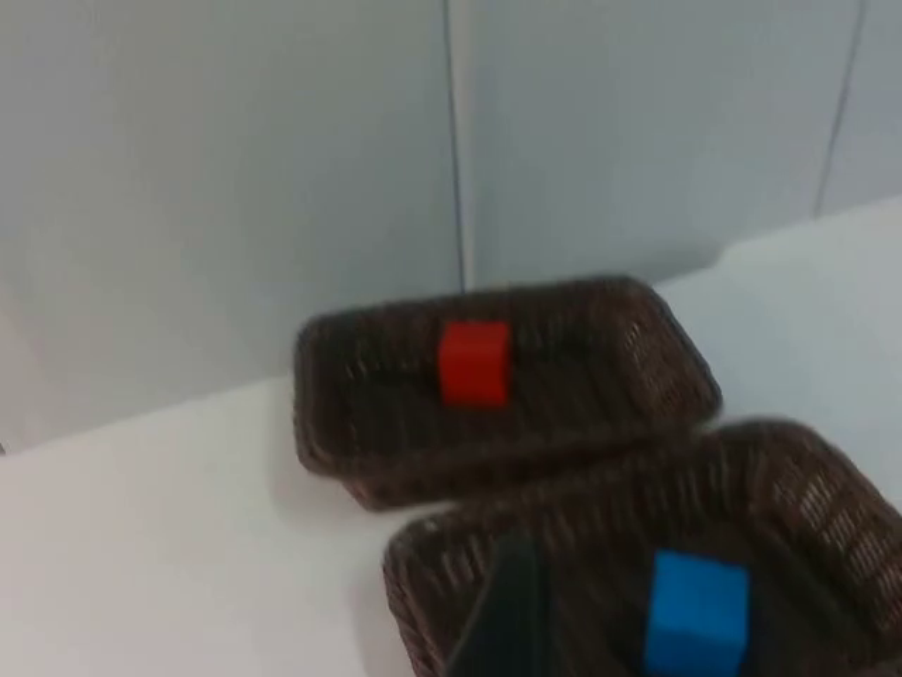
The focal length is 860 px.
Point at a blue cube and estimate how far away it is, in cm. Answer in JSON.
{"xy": [694, 614], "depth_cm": 46.2}
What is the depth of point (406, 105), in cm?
64.6
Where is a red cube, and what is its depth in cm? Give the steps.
Pixel: (475, 361)
Edge pixels: (474, 322), (474, 406)
Apparent size = 406 - 322 = 84 px
Actual size: about 6.6 cm
Distance from the camera = focal length * actual size / apparent size = 860 * 6.6 / 84 = 67.6 cm
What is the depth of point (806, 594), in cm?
52.6
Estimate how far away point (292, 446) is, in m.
0.68
